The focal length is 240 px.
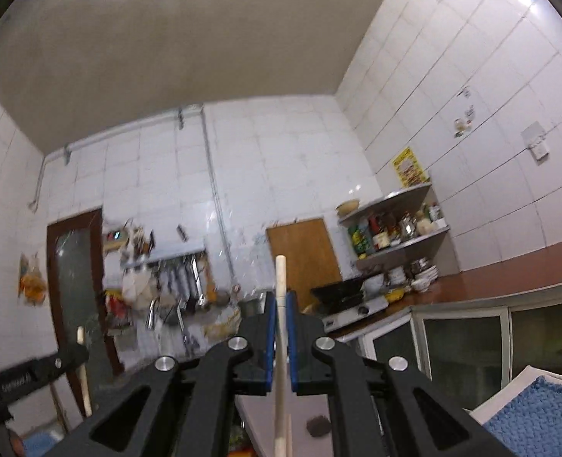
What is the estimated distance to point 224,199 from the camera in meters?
1.631

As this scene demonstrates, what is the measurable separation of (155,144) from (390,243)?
1947 mm

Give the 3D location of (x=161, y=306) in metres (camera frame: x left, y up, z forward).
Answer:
(0.648, -0.420, 1.118)

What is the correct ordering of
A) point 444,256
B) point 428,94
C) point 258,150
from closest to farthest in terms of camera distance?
point 428,94 < point 444,256 < point 258,150

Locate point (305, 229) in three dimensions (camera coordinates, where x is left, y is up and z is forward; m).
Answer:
(-0.170, -0.009, 1.649)

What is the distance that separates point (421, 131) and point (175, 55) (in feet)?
6.071

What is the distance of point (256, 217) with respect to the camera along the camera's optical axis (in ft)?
5.364

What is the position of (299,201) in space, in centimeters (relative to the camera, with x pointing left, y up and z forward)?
(-13.4, 20.0, 173.7)

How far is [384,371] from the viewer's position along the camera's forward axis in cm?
6.4

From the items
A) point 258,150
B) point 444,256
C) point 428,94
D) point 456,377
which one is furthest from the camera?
point 258,150

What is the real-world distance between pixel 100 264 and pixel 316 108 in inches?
91.20

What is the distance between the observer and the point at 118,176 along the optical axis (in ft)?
5.033

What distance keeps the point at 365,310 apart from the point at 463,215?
88.2 centimetres

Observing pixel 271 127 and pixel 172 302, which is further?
pixel 271 127

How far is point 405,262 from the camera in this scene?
1.779 meters

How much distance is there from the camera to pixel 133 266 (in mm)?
1281

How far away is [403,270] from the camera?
153.6cm

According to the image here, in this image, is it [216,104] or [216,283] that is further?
[216,104]

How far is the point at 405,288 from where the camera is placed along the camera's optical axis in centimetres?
130.3

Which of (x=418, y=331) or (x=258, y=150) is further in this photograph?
(x=258, y=150)

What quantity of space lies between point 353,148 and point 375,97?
1.743 feet

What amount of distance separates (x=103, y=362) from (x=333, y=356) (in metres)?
1.882

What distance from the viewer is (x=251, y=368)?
0.226 ft
